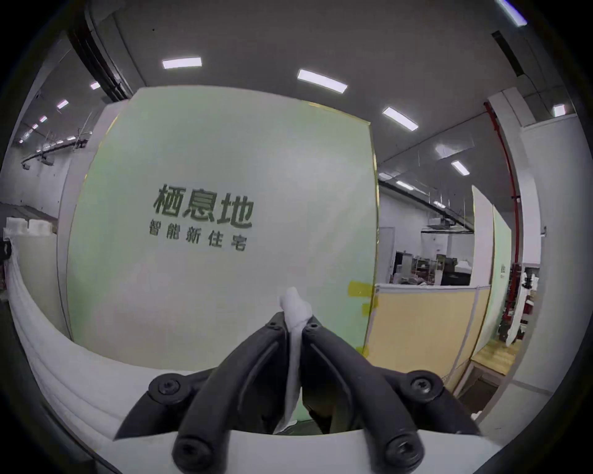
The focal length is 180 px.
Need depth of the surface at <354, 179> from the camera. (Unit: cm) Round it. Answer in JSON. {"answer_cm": 59}
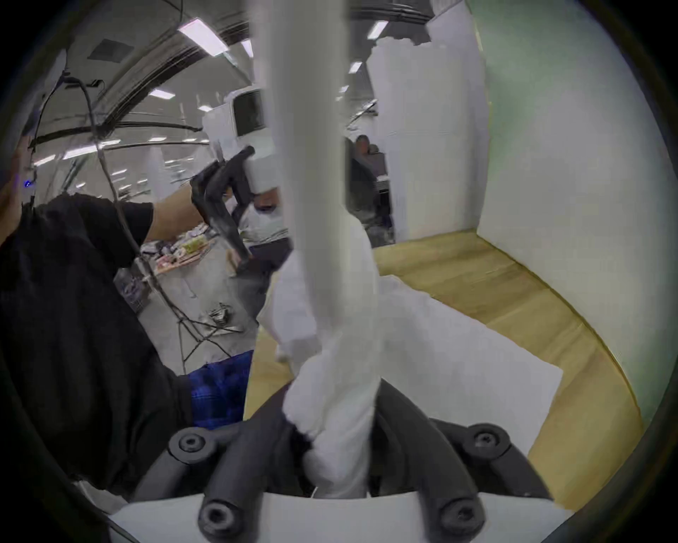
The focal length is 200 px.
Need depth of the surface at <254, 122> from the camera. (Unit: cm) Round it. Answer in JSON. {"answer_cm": 13}
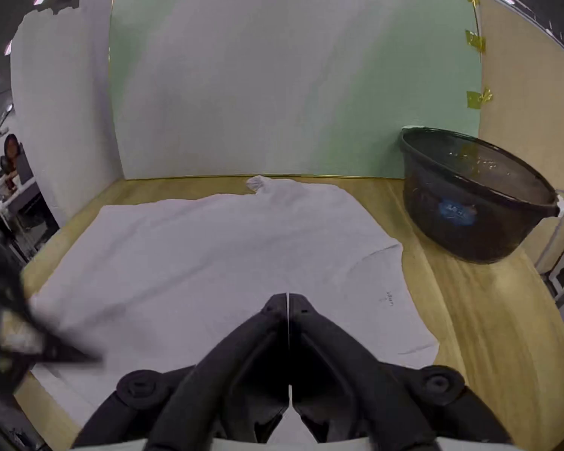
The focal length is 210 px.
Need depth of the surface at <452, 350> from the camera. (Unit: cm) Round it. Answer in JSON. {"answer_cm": 18}
